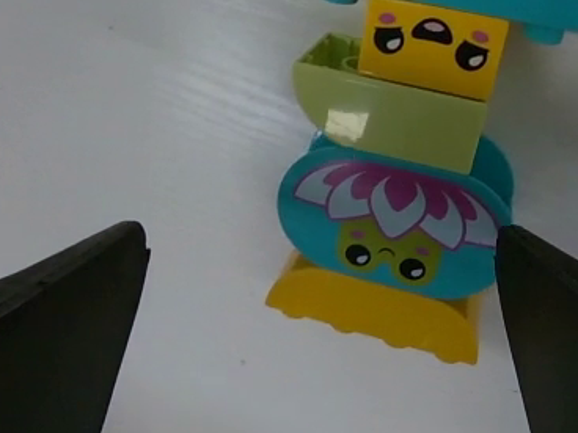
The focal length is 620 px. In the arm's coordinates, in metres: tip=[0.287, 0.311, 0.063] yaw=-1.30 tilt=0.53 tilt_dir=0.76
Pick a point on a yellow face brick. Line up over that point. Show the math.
Yellow face brick: pixel (428, 46)
Where the gripper would land: (336, 207)
Offset right in the image ~ 0.022 m
Offset up in the image ~ 0.045 m
Image right, in the arm's axes = (cos(yaw), sin(yaw)) = (cos(-1.30), sin(-1.30)) = (0.267, -0.964)
Image up, in the arm's axes = (-sin(yaw), cos(yaw)) = (0.964, 0.267)
Move = offset right * image right + offset up * image up = 0.022 * (0.267, -0.964) + 0.045 * (0.964, 0.267) = (0.049, -0.009) m
Target = tip + move = (0.287, 0.311) + (0.049, -0.009) = (0.336, 0.302) m
Length of the move = sqrt(0.049**2 + (-0.009)**2) = 0.050 m
Lined up before moving (within 0.02 m)? 0.050 >= 0.02, so no
